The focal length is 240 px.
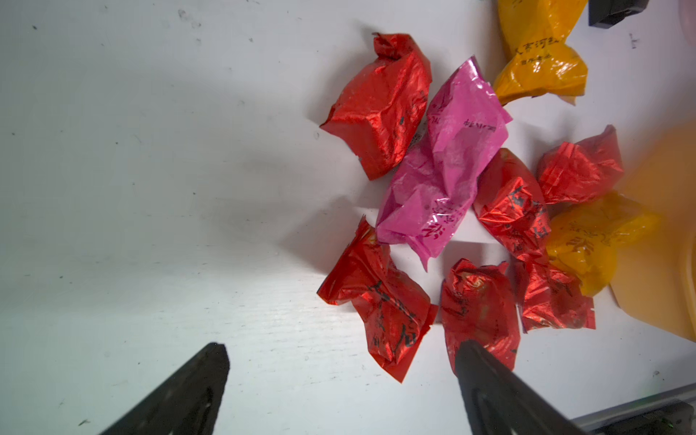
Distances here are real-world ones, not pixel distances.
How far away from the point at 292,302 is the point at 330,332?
3.5 cm

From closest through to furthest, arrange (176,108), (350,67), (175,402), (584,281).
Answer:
(175,402)
(176,108)
(350,67)
(584,281)

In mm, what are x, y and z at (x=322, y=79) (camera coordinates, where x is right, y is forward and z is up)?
(-15, 159, 83)

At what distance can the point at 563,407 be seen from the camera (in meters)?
0.268

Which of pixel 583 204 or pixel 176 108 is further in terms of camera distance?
pixel 583 204

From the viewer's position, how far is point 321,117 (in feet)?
0.527

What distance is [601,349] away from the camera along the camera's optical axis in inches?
11.19

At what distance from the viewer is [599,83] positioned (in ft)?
0.824

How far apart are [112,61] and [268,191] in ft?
0.320

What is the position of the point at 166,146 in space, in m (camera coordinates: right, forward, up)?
(-0.099, 0.134, 0.035)

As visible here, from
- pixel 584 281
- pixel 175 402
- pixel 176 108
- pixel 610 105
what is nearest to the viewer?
pixel 175 402

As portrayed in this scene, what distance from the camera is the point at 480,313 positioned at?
0.177 m

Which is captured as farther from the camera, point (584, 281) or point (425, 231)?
point (584, 281)

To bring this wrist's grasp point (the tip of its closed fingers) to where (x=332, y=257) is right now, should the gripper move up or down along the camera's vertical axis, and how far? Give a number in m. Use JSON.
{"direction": "up", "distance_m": 0.023}

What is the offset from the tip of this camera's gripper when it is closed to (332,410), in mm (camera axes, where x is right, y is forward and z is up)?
(-10, 82, -83)

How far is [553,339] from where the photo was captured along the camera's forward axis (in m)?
0.254

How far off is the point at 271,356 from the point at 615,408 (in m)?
0.433

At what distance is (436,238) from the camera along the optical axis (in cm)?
15.4

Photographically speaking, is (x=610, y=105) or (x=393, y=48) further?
(x=610, y=105)

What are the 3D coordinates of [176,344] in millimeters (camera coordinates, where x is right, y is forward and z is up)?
(-99, 142, -71)

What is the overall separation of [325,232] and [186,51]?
12.5 cm

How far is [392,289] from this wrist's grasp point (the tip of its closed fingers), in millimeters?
60

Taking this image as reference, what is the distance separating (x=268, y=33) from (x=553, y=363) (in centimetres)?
38.1

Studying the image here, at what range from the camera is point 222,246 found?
14.7 centimetres

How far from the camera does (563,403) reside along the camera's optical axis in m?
0.267

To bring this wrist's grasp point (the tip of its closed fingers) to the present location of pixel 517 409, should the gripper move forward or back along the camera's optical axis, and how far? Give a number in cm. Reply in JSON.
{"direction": "back", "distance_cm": 3.1}

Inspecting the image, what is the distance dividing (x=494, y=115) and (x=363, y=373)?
192 mm
